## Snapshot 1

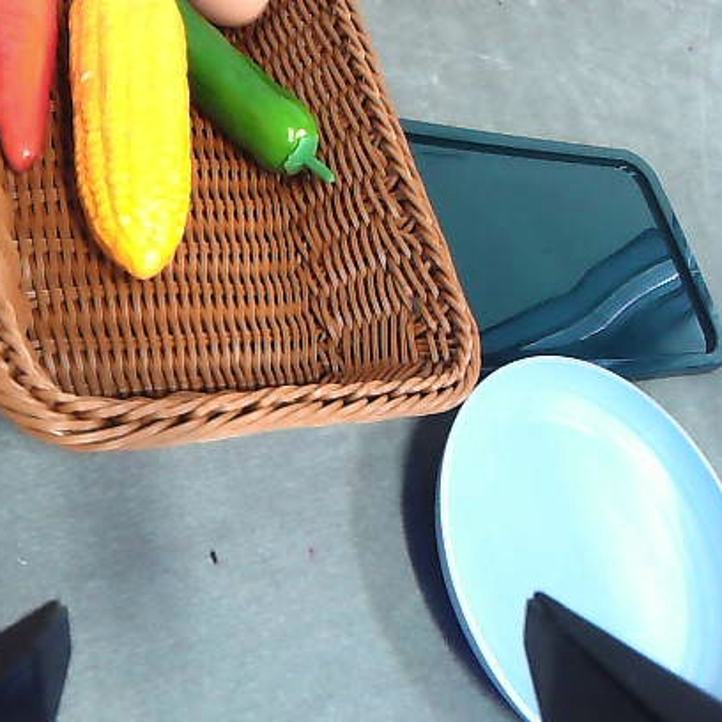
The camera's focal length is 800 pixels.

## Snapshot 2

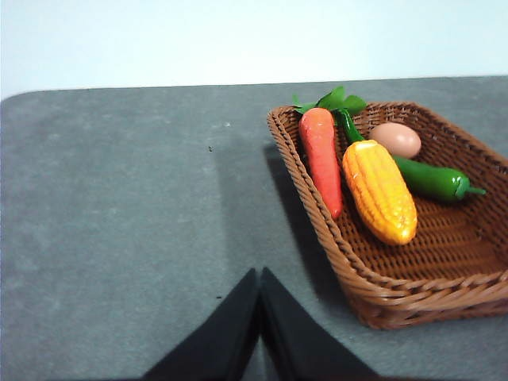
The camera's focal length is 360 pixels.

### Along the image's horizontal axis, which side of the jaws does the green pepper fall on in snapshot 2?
Right

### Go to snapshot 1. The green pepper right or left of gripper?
Left

